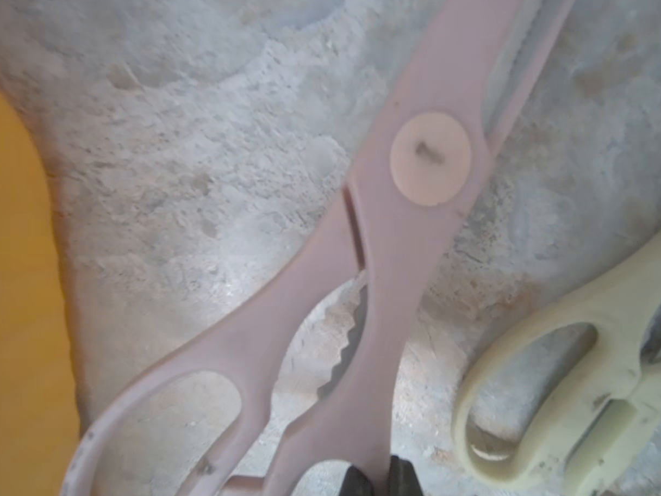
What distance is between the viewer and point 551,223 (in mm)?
102

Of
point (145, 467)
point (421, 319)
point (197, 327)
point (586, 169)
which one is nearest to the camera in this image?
point (586, 169)

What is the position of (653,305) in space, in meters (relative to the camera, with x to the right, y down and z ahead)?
(0.093, 0.015, 0.092)

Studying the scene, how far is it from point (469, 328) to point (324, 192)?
0.063 metres

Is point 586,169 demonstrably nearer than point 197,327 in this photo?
Yes

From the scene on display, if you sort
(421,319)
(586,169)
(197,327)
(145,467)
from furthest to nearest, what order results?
(145,467)
(197,327)
(421,319)
(586,169)

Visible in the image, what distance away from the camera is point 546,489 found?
0.406ft

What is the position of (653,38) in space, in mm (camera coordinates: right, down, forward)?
(85, -51, 86)

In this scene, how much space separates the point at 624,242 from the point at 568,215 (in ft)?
0.063

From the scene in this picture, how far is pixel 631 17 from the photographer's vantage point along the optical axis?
8.6 cm

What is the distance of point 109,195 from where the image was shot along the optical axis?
135 mm

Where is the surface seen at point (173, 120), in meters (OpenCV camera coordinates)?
(-0.048, -0.037, 0.124)

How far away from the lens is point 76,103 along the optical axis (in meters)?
0.130

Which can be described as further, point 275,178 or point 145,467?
point 145,467

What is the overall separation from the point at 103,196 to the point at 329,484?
0.128m

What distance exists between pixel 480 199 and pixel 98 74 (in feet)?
0.404

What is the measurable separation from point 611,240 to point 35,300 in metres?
0.180

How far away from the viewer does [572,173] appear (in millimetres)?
98

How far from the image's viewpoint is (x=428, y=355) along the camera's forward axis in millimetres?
122

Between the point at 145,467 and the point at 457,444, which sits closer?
the point at 457,444

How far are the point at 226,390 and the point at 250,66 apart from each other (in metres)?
0.105

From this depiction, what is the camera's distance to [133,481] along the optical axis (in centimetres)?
16.7

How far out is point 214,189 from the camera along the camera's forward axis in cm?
12.6
